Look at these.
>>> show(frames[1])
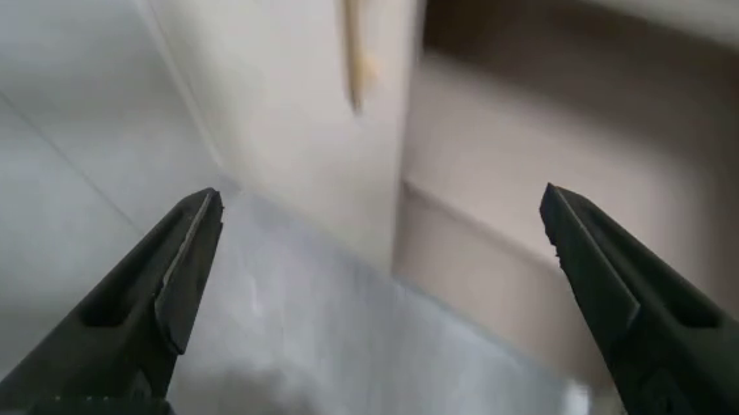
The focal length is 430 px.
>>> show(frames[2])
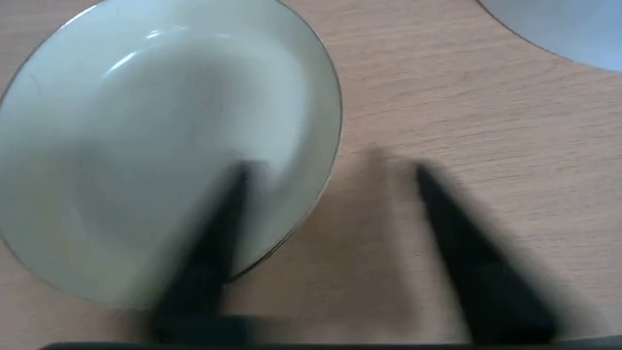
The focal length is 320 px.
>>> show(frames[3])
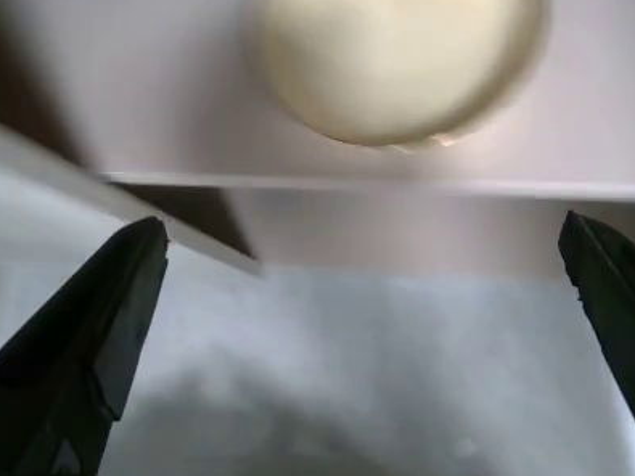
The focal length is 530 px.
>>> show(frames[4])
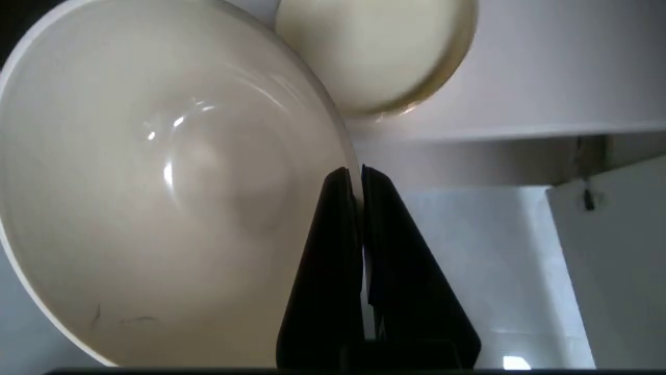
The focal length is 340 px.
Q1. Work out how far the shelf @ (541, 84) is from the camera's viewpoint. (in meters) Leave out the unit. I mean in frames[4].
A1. 0.234

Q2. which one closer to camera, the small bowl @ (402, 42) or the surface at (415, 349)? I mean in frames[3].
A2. small bowl @ (402, 42)

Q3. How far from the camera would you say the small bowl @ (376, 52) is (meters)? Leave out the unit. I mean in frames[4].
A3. 0.255

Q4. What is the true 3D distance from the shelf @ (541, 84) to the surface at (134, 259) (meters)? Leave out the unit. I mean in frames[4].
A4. 0.272

